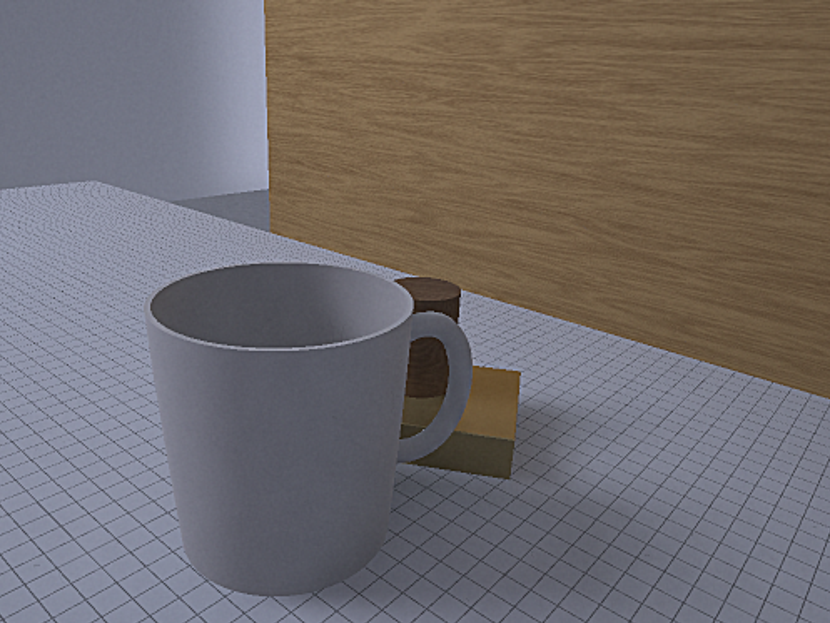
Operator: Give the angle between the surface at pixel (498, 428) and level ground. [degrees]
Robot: 1
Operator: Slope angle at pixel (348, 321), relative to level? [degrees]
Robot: 87
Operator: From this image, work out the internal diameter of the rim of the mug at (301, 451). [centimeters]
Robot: 9
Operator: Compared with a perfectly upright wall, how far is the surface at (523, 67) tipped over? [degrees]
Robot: 0
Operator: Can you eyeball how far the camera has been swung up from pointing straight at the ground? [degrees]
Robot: 70
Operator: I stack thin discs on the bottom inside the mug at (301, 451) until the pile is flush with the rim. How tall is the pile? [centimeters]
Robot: 9
